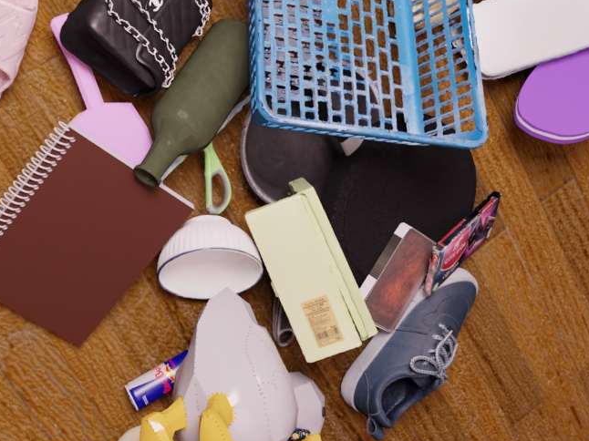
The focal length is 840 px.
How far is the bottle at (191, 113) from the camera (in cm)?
89.3
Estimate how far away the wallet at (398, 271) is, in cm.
100.7
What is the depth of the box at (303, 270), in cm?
93.8
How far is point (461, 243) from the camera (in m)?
1.028
